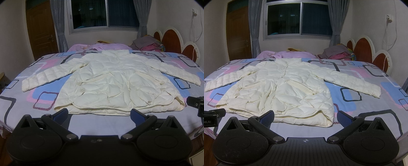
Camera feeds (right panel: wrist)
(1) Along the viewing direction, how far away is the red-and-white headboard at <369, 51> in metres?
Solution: The depth of the red-and-white headboard at <369, 51> is 1.19 m.
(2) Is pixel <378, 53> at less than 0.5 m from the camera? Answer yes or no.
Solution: no
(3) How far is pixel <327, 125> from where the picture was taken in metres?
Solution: Pixel <327, 125> sits 0.28 m from the camera.
